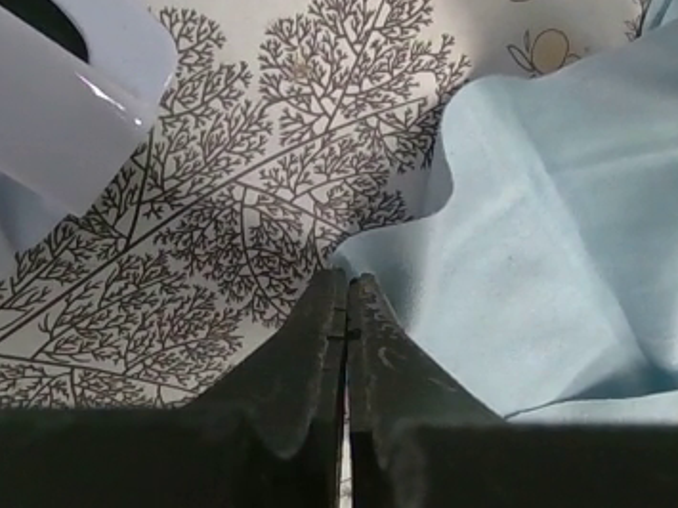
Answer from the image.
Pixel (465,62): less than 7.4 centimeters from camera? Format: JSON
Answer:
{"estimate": false}
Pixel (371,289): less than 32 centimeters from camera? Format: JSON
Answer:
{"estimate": true}
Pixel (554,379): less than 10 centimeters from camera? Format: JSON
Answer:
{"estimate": false}
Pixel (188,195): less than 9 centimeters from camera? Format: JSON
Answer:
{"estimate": false}
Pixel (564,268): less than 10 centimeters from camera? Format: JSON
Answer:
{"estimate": false}
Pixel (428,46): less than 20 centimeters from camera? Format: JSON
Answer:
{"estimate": true}
